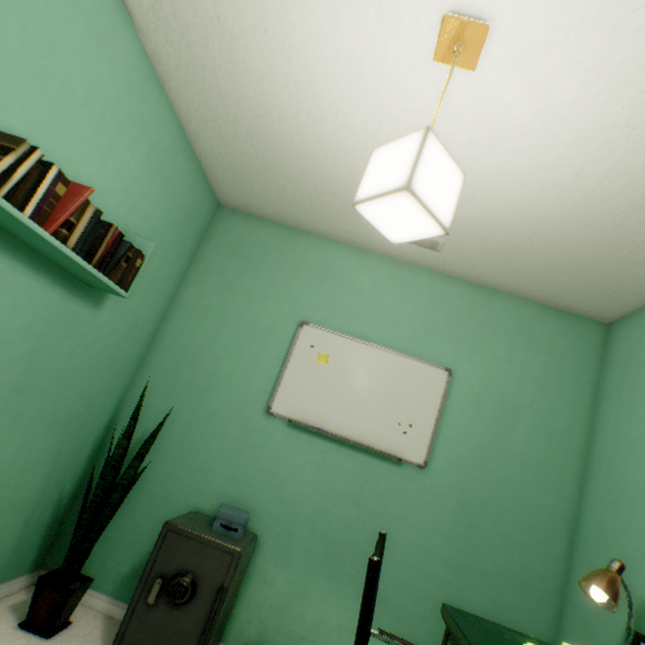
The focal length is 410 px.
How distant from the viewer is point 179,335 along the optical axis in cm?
268

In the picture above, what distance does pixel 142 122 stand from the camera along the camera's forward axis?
6.54 feet

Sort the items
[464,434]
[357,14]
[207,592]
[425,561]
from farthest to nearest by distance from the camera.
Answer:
[464,434] → [425,561] → [207,592] → [357,14]

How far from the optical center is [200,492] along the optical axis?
93.7 inches

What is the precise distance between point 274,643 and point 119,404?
1.58m

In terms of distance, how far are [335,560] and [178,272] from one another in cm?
197

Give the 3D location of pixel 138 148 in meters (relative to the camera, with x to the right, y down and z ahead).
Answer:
(-0.86, -0.82, 2.02)

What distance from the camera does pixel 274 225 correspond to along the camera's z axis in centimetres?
290

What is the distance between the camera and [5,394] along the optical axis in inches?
67.8

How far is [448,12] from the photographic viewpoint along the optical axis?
49.9 inches

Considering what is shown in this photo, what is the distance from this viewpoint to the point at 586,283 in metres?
2.26

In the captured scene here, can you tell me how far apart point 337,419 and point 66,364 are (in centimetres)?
143

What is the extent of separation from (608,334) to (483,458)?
3.79 feet

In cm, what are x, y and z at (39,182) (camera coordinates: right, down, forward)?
(-90, -44, 138)

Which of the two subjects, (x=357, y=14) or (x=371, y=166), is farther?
(x=357, y=14)

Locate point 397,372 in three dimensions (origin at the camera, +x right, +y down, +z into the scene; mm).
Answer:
(469, 314, 2525)

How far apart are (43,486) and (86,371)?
0.60 metres

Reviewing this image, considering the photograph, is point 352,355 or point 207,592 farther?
point 352,355

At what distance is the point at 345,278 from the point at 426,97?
4.38 feet

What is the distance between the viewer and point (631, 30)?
113 cm

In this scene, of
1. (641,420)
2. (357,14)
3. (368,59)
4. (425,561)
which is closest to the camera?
(357,14)

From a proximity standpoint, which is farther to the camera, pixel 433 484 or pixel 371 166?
pixel 433 484

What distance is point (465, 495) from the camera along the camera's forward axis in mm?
2298
